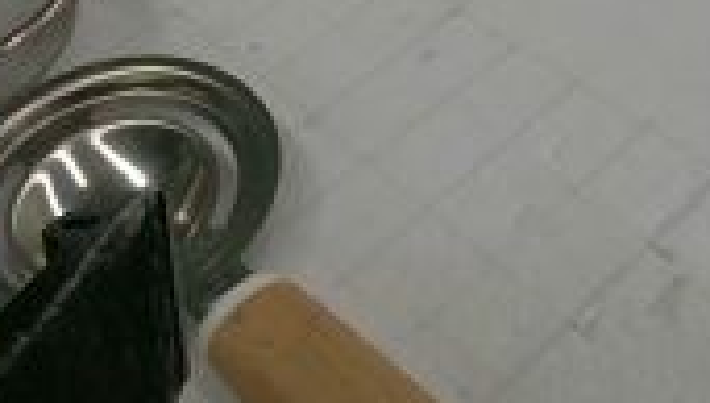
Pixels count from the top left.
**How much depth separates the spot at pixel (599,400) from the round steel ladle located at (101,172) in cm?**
3.9

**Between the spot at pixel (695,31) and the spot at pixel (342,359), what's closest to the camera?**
spot at pixel (342,359)

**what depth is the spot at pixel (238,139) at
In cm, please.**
19.3

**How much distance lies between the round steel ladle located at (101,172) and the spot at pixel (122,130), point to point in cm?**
1.1

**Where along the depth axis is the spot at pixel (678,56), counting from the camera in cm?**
20.3

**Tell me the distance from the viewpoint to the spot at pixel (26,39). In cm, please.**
20.1

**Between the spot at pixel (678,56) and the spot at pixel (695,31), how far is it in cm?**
0.9

